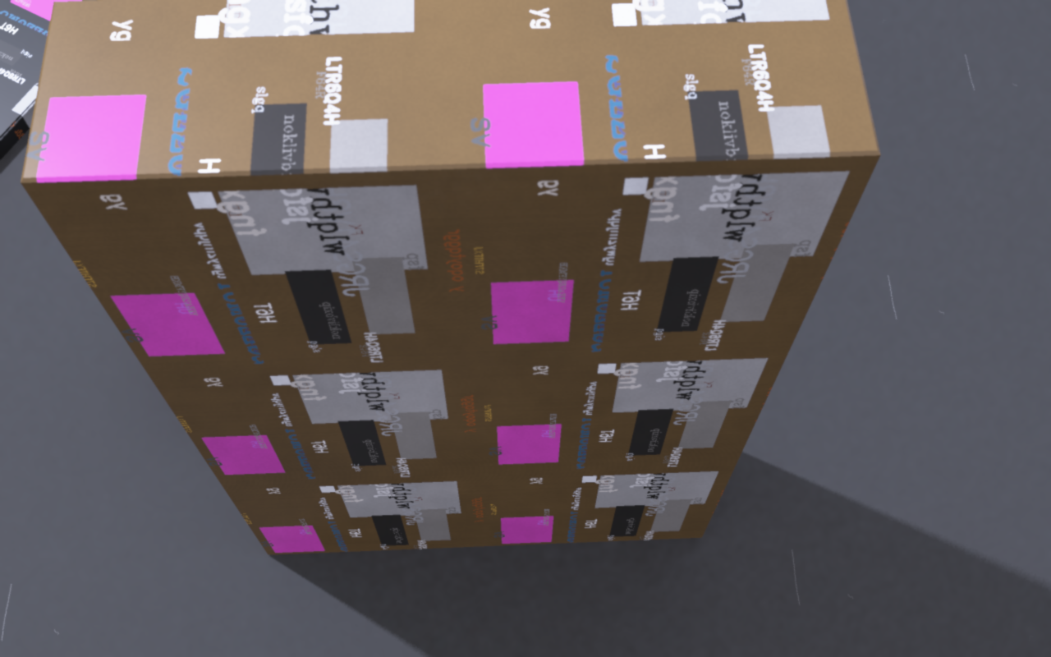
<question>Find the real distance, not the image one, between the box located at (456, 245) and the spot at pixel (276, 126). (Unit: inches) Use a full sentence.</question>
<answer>The actual distance between the box located at (456, 245) and the spot at pixel (276, 126) is close to 2.1 in.</answer>
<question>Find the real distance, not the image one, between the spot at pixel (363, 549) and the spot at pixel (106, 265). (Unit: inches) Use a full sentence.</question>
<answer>The actual distance between the spot at pixel (363, 549) and the spot at pixel (106, 265) is close to 10.3 in.</answer>
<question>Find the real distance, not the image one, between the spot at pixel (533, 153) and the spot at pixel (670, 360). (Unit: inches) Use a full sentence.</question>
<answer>The actual distance between the spot at pixel (533, 153) and the spot at pixel (670, 360) is close to 4.6 in.</answer>
